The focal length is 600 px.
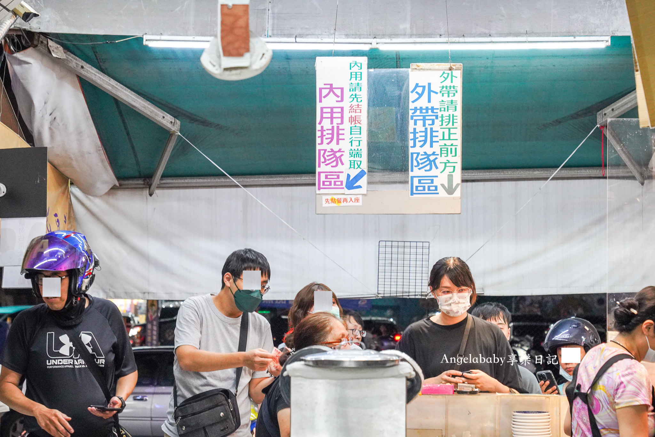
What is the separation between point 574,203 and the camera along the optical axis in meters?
5.33

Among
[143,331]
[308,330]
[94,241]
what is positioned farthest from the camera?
[143,331]

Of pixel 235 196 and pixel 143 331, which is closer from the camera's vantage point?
pixel 235 196

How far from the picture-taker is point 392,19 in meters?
4.00

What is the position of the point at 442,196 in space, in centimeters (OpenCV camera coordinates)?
(70, -14, 363)

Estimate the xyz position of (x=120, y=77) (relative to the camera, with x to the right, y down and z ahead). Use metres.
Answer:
(-1.52, -1.04, 4.40)

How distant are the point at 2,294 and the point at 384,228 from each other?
316 cm

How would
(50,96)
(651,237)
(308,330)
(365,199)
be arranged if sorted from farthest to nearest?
(50,96), (365,199), (651,237), (308,330)

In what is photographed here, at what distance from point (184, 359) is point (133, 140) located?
96.7 inches

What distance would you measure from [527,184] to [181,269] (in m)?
3.20

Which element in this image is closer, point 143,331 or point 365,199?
point 365,199

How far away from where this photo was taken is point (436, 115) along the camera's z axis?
3.71 metres

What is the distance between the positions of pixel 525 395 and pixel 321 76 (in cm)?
219

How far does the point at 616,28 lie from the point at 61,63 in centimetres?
376

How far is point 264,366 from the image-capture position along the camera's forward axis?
2.97 meters

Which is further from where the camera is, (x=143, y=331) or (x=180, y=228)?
(x=143, y=331)

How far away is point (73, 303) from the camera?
290 centimetres

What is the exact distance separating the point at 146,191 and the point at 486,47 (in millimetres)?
3183

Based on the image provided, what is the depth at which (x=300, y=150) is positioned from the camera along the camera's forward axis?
5090 millimetres

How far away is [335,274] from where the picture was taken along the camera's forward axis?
213 inches

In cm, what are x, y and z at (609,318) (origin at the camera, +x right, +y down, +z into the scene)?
(138, 49, 293)

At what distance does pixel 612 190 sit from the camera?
10.2 ft

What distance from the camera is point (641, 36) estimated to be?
1840 mm
